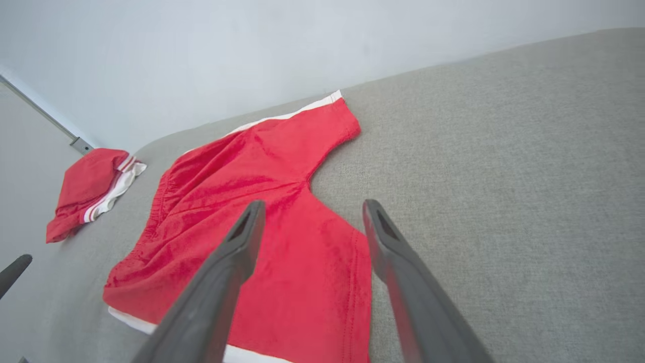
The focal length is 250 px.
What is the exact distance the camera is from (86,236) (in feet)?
1.378

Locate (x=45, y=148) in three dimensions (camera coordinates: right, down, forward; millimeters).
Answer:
(-930, -107, 788)

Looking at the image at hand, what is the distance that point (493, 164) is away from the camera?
0.745ft

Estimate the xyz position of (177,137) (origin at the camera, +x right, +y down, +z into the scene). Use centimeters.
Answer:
(-32.4, -9.6, 55.3)

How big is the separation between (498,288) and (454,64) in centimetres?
32.3

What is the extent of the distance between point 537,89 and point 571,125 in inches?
2.62

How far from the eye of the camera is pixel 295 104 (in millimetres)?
467

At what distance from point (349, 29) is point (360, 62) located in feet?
0.231

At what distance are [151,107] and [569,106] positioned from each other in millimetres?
939

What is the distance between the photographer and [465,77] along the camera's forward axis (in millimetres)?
327

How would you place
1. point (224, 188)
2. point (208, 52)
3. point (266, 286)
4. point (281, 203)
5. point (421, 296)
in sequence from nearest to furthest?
point (421, 296) → point (266, 286) → point (281, 203) → point (224, 188) → point (208, 52)

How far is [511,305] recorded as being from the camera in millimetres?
165

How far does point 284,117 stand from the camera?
0.409 meters

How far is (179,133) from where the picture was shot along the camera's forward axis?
572 millimetres

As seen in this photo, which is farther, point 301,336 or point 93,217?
point 93,217

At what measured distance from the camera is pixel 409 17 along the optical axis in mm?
465

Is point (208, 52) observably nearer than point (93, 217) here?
No
